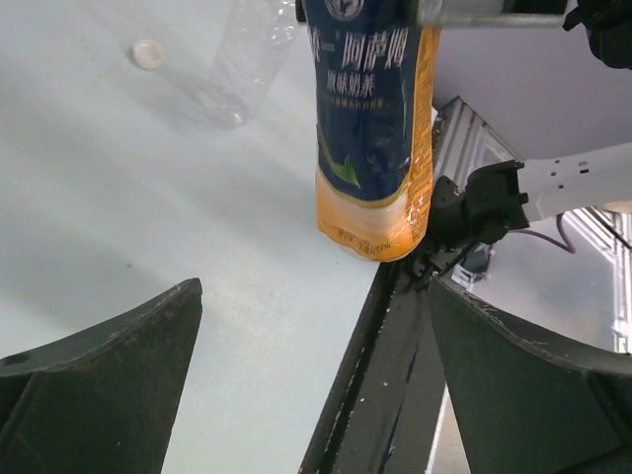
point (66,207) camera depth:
14.1 in.
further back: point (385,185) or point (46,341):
Point (46,341).
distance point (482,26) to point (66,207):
14.5 in.
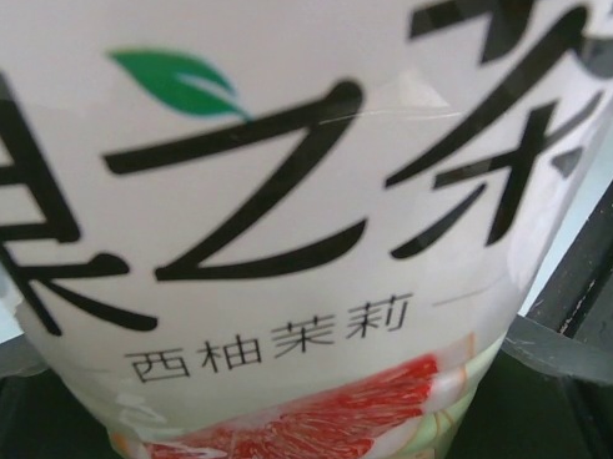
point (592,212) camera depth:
15.6 in.
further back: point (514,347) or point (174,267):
Point (514,347).
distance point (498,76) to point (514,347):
2.3 in.
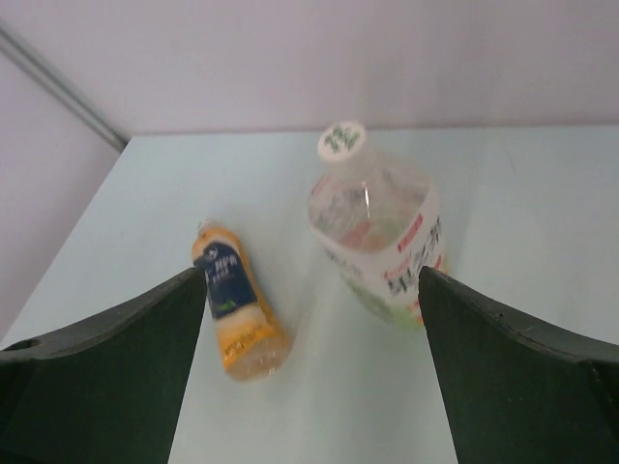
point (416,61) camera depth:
16.2 in.
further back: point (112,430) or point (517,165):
Point (517,165).
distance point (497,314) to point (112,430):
3.7 in.
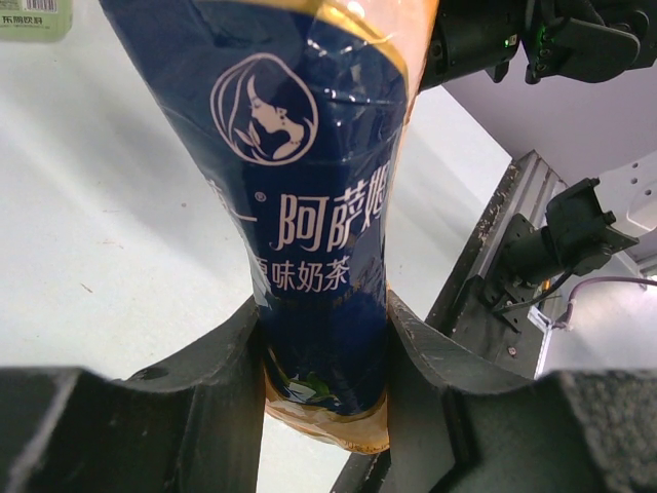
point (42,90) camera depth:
13.3 in.
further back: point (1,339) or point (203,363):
Point (1,339).
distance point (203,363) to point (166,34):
2.4 in.
